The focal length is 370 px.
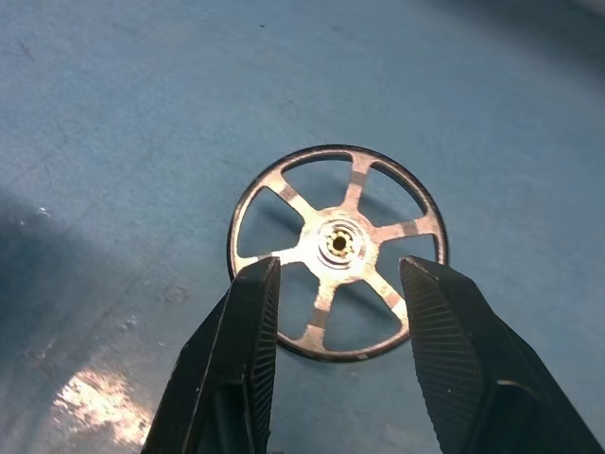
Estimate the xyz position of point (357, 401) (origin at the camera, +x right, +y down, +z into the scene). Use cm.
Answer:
(2.3, 6.7, 14.3)

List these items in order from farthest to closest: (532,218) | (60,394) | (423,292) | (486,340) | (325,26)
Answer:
(325,26) > (532,218) > (60,394) > (423,292) > (486,340)

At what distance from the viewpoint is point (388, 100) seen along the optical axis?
22.2cm

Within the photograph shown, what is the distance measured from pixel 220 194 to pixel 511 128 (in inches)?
7.28

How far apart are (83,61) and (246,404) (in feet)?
0.708

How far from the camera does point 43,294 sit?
0.145 m

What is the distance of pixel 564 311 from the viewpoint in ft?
0.596

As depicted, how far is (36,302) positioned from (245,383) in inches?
4.93

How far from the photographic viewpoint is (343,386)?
142 millimetres

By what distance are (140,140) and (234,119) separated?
0.050 meters

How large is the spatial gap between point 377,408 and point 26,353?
5.23 inches

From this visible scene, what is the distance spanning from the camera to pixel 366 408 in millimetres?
143

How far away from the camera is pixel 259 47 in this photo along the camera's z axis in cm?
22.8

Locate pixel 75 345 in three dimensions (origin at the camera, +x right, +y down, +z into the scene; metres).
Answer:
(-0.085, 0.045, 0.139)

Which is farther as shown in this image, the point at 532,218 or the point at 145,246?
the point at 532,218

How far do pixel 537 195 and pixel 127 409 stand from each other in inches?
9.12

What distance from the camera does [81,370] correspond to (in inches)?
5.34

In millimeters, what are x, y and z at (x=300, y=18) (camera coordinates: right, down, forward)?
(0, -140, 246)

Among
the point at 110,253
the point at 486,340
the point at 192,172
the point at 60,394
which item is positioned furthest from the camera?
the point at 192,172

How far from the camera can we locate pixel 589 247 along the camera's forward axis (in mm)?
204

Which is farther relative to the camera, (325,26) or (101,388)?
(325,26)

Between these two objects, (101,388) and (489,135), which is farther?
(489,135)

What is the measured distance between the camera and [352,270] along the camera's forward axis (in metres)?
0.135
